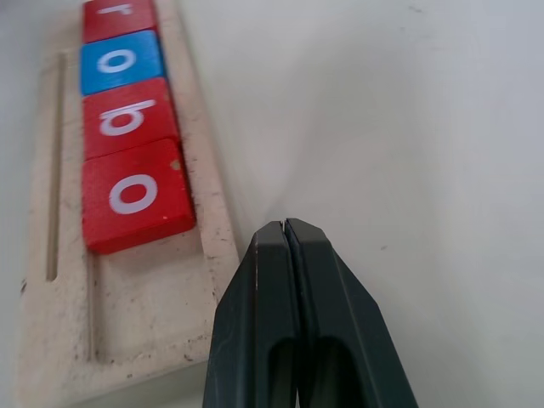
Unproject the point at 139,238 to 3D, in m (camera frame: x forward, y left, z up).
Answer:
(0.098, 0.037, -0.010)

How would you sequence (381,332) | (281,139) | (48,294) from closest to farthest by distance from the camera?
(381,332)
(48,294)
(281,139)

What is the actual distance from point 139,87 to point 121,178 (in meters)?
0.039

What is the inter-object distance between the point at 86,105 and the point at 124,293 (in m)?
0.069

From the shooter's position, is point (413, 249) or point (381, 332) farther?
point (413, 249)

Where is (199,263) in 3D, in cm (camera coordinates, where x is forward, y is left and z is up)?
(9.9, 2.0, -1.8)

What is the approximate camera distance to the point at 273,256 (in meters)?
0.073

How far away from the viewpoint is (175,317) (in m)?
0.092

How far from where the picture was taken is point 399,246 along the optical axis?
10.6 cm

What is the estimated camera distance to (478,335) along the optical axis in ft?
0.302

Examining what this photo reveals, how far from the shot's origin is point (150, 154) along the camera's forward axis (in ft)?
0.347

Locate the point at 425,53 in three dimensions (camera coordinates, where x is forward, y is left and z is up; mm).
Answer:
(146, -69, 66)

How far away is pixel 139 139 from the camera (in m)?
0.109

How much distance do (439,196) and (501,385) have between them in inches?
2.23

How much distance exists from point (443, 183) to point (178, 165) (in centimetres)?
8.9

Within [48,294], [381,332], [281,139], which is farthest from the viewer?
[281,139]

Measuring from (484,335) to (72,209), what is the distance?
0.415 feet

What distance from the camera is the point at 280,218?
0.365ft

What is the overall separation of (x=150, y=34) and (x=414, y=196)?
12.1 centimetres

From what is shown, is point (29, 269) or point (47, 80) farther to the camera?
point (47, 80)

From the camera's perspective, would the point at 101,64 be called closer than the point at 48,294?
No

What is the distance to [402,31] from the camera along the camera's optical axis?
153mm

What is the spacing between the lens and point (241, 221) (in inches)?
4.44
